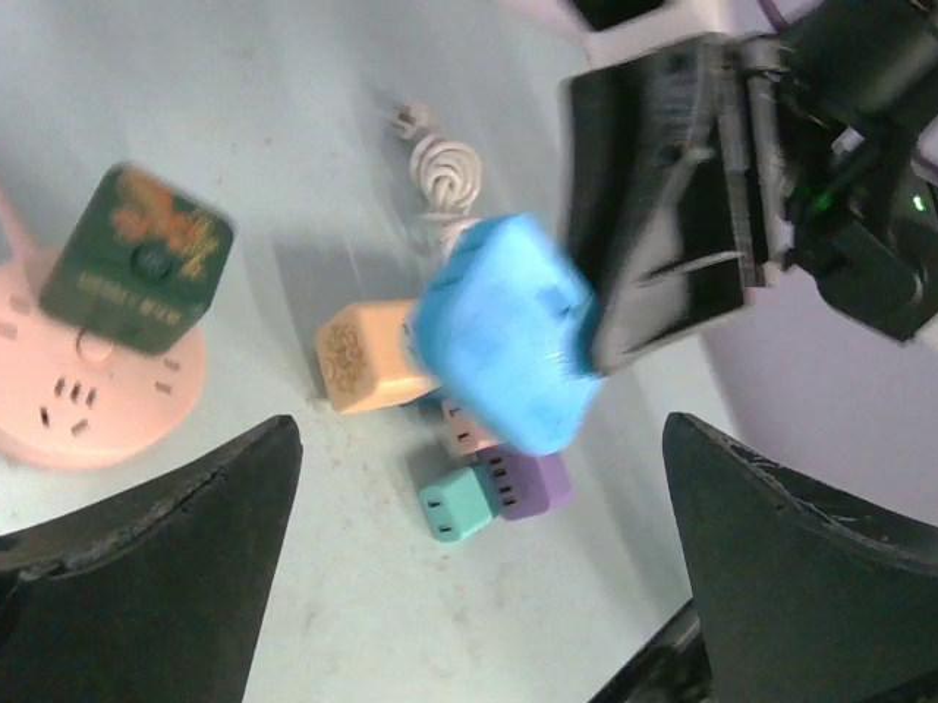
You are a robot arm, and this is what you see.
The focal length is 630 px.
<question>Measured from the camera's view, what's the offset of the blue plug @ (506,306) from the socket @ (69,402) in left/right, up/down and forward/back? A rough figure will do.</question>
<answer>Right: 7 in, then up: 1 in, then back: 3 in</answer>
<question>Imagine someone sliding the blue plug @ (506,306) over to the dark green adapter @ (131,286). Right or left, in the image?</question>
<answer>Left</answer>
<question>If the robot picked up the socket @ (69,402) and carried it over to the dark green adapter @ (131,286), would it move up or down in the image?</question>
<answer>Up</answer>
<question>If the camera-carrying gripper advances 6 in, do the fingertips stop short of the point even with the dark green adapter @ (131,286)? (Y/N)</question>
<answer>N</answer>
